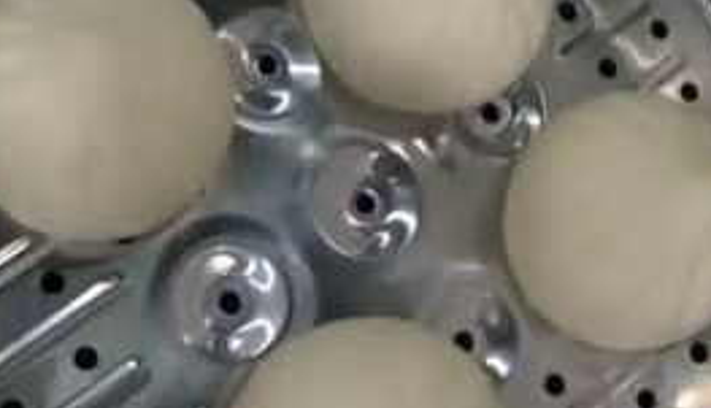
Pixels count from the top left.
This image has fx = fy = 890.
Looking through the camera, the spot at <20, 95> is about two hundred twenty millimetres away.
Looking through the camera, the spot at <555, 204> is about two hundred fifty-nine millimetres away.
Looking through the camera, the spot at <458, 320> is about two hundred seventy-three millimetres away.
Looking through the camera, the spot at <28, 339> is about two hundred forty-two millimetres away.
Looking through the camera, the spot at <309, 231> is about two hundred sixty-seven millimetres away.
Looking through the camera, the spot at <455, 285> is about two hundred seventy-five millimetres away.
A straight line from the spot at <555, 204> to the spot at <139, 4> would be one hundred twenty-eight millimetres long.
